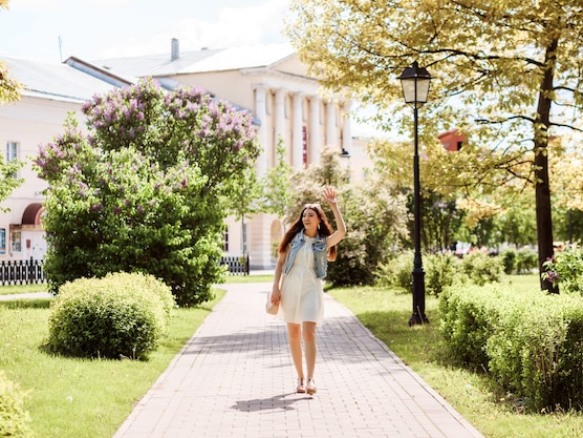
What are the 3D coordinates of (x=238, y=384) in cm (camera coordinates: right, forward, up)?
(-57, 1016, -179)

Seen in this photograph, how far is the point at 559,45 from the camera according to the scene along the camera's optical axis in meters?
18.7

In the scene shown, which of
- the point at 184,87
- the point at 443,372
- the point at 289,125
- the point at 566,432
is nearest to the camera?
the point at 566,432

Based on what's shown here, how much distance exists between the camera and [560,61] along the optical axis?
1857 centimetres

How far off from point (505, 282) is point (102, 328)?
19.6 m

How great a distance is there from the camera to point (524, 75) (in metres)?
17.2

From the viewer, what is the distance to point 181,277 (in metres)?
20.9

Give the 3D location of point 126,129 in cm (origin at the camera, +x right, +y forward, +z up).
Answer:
(-476, 2714, 257)

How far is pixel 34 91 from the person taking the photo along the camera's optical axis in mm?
43943

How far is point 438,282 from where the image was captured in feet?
87.3

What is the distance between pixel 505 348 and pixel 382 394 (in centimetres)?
139

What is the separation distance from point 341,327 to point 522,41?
285 inches

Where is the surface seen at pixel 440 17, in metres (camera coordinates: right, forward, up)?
(2.83, 17.72, 3.81)

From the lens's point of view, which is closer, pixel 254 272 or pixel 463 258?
pixel 463 258

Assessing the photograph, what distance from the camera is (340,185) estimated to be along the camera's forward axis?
3463 centimetres

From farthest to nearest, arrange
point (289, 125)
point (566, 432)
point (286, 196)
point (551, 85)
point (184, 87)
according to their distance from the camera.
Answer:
point (289, 125) → point (286, 196) → point (184, 87) → point (551, 85) → point (566, 432)

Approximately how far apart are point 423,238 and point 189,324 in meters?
34.4

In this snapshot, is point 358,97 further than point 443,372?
Yes

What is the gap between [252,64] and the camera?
65051mm

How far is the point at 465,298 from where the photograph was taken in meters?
10.9

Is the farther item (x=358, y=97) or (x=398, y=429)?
(x=358, y=97)

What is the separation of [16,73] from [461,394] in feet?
133

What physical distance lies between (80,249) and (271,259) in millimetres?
44773
